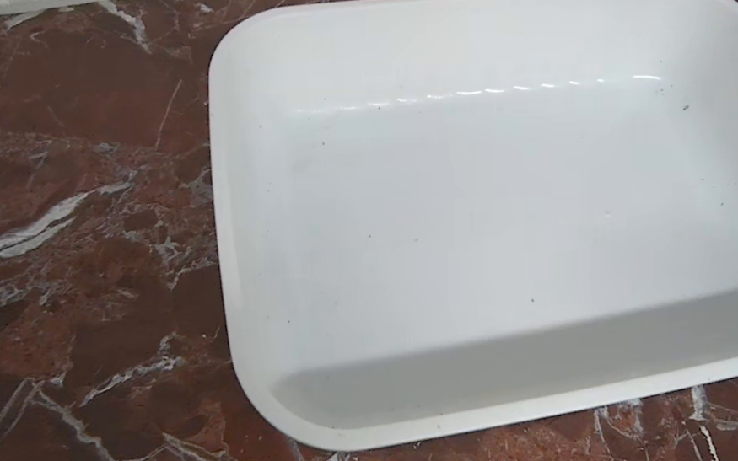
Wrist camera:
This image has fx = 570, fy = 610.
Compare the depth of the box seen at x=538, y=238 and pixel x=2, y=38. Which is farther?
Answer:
pixel x=2, y=38
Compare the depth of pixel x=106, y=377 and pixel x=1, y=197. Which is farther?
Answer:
pixel x=1, y=197
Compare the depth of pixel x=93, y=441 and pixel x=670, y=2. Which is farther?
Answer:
pixel x=670, y=2
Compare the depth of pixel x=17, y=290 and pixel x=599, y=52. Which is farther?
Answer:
pixel x=599, y=52
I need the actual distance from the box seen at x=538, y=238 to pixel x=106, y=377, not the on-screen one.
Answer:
approx. 266 mm
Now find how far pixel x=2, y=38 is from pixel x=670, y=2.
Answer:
approx. 472 mm
